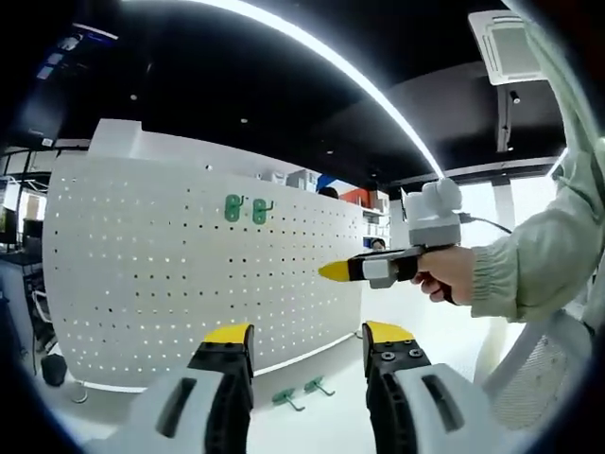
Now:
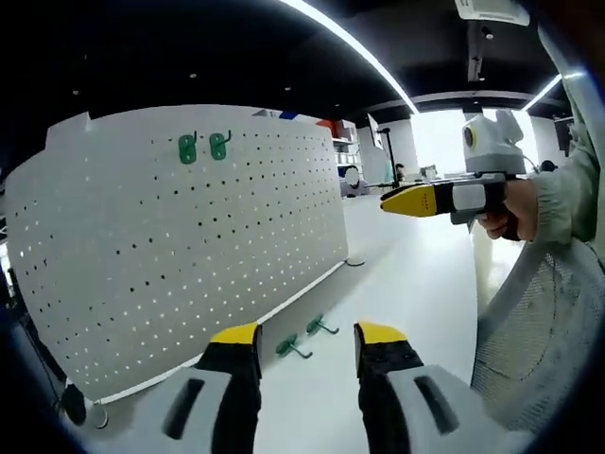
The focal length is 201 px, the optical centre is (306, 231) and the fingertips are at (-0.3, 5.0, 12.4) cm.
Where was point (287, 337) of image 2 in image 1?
[284, 390]
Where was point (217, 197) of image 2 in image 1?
[250, 256]
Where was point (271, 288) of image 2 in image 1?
[280, 346]
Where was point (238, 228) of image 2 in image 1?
[262, 287]
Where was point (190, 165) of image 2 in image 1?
[232, 222]
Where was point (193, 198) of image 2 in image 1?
[228, 251]
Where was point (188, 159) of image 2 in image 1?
[232, 217]
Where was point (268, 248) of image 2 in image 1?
[286, 310]
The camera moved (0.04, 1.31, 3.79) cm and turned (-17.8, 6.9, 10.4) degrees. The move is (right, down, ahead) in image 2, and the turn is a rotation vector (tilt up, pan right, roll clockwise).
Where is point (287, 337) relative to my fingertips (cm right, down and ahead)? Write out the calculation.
Match in image 1: (284, 390)
Lens distortion: too large to triangulate
Depth ≈ 29.4 cm
Right of the camera ≈ -3.1 cm
Down from the camera ≈ 17.3 cm
From the fingertips = (right, down, depth) − fingertips = (-3.1, 17.3, 29.4) − (-0.3, 5.0, 12.4) = (-2.8, 12.3, 17.0) cm
Between the fingers? no
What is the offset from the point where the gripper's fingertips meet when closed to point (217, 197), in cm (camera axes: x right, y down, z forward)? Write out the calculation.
Match in image 1: (250, 256)
Lens distortion: small
Corrected for the turn = (250, 256) rotated by (17.8, -6.9, -10.4) degrees = (223, 206)
Disparity in y = 206 − 197 = 9 px, too small to triangulate
Depth ≈ 27.4 cm
Right of the camera ≈ -13.1 cm
Down from the camera ≈ -5.0 cm
From the fingertips = (right, down, depth) − fingertips = (-13.1, -5.0, 27.4) − (-0.3, 5.0, 12.4) = (-12.8, -10.0, 15.0) cm
Between the fingers? no
